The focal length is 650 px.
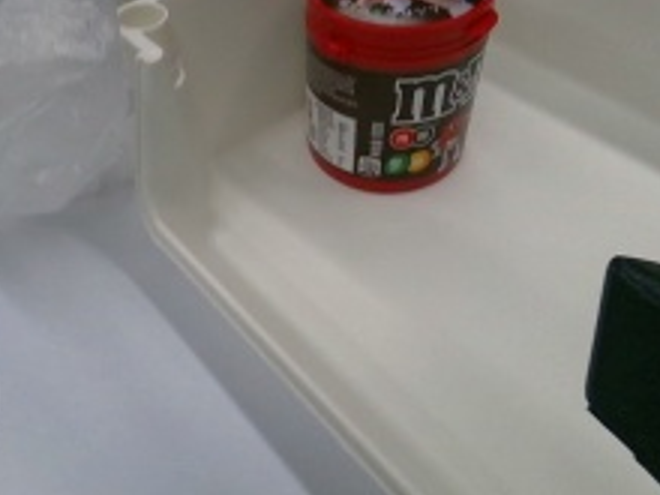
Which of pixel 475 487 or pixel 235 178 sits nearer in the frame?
pixel 475 487

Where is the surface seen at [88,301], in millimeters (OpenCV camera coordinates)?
(-90, 20, 233)

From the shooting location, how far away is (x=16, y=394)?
0.208m

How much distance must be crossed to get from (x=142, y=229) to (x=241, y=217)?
0.041 meters

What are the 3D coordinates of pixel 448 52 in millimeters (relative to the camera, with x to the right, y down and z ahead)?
(39, -65, 225)

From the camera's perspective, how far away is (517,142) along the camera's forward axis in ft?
0.964

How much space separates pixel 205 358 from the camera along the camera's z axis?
222mm

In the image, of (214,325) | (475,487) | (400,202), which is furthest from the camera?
(400,202)

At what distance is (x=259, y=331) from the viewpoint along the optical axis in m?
0.212

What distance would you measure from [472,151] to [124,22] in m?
0.155

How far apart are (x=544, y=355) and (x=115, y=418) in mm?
143

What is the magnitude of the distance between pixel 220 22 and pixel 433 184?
10.7cm

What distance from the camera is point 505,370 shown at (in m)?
0.224

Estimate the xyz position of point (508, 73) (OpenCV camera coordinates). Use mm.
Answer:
(82, -82, 321)

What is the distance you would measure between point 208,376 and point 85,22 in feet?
0.440

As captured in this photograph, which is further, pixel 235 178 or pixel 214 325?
pixel 235 178

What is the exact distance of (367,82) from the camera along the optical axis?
231 millimetres

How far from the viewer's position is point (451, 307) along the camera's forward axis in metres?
0.238

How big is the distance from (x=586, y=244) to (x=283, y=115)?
0.433 ft

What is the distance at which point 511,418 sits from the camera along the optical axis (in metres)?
0.214

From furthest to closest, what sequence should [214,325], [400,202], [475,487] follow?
[400,202] → [214,325] → [475,487]

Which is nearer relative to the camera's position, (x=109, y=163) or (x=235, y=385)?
(x=235, y=385)

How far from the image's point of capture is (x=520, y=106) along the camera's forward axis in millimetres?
310
